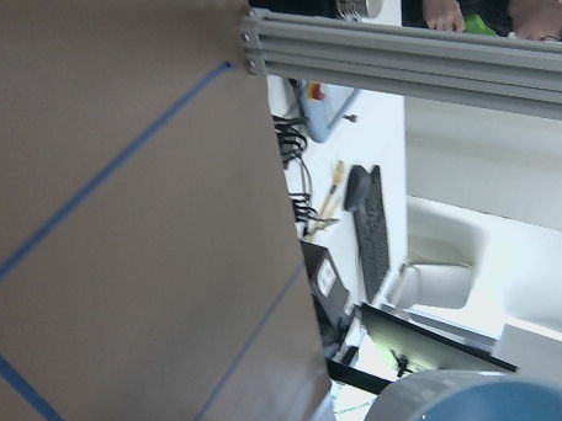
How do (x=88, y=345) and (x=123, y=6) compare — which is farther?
(x=88, y=345)

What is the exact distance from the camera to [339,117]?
41.75 inches

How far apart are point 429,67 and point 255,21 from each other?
187mm

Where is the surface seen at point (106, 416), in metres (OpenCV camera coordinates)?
(-0.172, 0.204, 0.586)

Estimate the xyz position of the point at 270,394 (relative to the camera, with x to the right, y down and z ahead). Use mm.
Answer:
(-16, 297, 934)

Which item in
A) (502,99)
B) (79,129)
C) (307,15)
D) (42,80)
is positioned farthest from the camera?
(307,15)

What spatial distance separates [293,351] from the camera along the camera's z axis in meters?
0.977

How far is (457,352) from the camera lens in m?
1.046

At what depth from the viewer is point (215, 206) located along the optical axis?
65.9cm

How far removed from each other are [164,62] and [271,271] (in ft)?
1.245

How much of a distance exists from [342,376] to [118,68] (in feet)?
3.326

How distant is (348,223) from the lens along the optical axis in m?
1.337

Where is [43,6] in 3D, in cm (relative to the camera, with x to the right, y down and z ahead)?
(-16.6, -14.4, 41.4)

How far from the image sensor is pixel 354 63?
1.838 ft

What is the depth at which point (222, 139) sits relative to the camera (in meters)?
0.638

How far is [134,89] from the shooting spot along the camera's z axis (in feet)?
1.666

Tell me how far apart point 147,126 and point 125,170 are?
0.046m

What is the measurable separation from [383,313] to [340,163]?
1.034ft

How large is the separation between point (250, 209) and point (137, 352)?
221 millimetres

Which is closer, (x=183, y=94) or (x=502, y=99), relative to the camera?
(x=502, y=99)

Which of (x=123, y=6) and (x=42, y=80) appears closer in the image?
(x=42, y=80)

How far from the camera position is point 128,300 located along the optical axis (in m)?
0.571

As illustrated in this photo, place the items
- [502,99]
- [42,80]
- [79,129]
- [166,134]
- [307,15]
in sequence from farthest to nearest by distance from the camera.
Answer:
[307,15] > [166,134] > [502,99] > [79,129] > [42,80]
